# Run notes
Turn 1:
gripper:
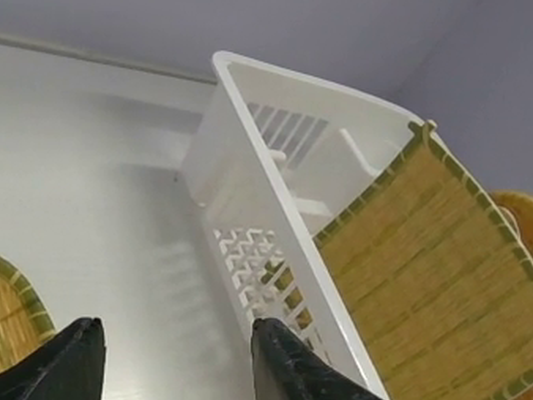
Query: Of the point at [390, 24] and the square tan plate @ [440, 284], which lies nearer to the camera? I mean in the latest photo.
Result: the square tan plate @ [440, 284]
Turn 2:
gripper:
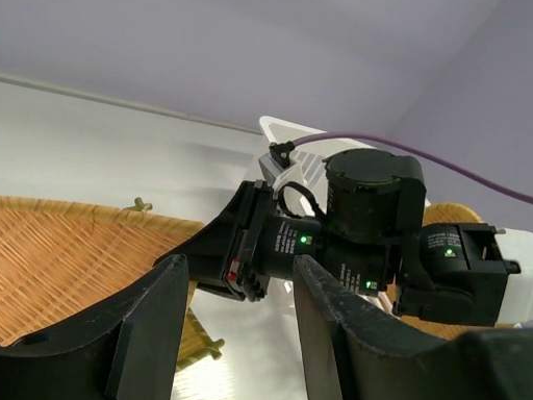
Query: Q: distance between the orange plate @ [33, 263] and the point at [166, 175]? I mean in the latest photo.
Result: 29.3 centimetres
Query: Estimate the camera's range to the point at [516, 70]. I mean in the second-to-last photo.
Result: 94.3 centimetres
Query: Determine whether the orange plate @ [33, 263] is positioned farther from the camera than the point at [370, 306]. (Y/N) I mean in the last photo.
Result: Y
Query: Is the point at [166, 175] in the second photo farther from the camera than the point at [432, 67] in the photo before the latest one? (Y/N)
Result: N
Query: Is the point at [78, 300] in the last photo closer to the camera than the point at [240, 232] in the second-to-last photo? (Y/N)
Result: Y
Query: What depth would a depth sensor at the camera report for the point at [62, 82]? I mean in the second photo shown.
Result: 68.2 centimetres
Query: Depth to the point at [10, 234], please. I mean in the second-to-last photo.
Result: 49.8 centimetres
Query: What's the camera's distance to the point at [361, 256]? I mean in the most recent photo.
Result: 30.8 centimetres
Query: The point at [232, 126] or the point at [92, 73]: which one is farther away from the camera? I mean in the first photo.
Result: the point at [92, 73]
